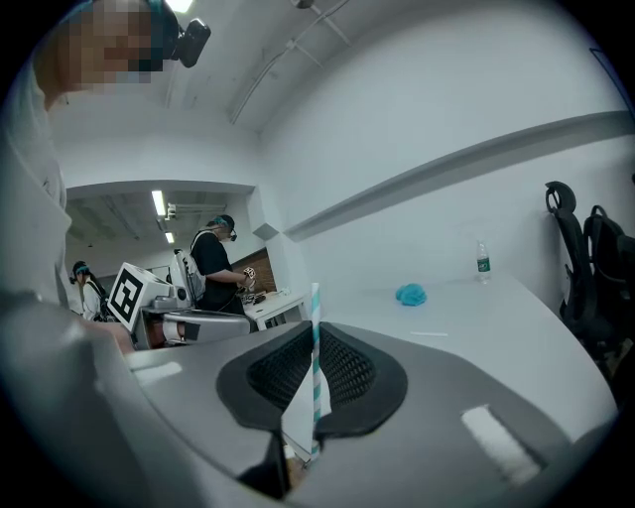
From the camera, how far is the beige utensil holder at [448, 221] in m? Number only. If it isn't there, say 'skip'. skip
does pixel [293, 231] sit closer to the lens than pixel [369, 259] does no
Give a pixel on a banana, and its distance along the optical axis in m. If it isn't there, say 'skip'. skip
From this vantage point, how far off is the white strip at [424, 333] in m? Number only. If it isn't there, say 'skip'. 0.41
